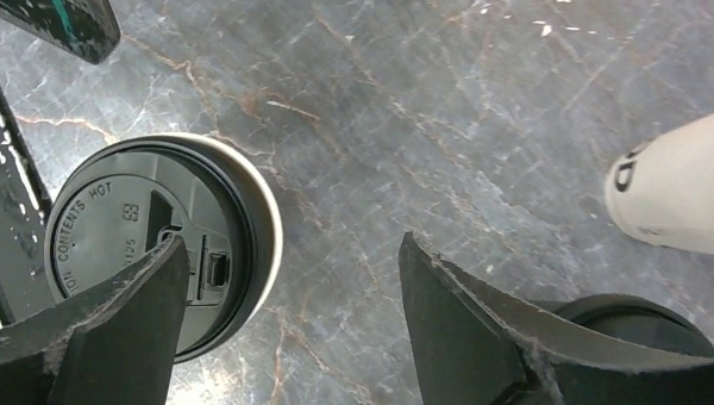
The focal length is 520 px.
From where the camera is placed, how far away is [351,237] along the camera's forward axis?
12.55 inches

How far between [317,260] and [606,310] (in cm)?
15.7

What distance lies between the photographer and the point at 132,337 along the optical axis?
0.312ft

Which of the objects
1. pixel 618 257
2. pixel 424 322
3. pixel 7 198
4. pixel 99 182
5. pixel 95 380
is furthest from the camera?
pixel 618 257

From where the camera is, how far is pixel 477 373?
0.296ft

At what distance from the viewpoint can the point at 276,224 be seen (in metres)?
0.211

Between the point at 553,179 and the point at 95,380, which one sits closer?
the point at 95,380

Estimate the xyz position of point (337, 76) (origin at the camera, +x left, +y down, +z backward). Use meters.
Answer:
(0.013, -0.080, -0.325)

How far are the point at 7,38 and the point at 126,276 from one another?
0.936 feet

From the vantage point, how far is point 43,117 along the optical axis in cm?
29.8

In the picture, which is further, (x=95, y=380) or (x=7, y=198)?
(x=7, y=198)

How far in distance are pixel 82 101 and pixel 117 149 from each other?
143mm

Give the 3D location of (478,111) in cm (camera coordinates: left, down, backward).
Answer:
(-7.6, -5.8, -33.6)

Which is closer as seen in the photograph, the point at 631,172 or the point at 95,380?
the point at 95,380

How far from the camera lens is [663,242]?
312mm

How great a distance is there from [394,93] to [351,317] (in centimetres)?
14.2

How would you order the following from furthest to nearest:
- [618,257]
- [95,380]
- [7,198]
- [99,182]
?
[618,257]
[7,198]
[99,182]
[95,380]

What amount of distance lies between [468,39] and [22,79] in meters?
0.285

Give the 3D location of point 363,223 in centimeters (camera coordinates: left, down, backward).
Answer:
(-0.3, 1.3, -32.0)

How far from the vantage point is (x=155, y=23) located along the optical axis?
31.2cm

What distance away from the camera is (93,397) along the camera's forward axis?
7.7 centimetres

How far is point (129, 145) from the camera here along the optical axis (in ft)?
0.628

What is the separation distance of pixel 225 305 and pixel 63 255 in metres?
0.067
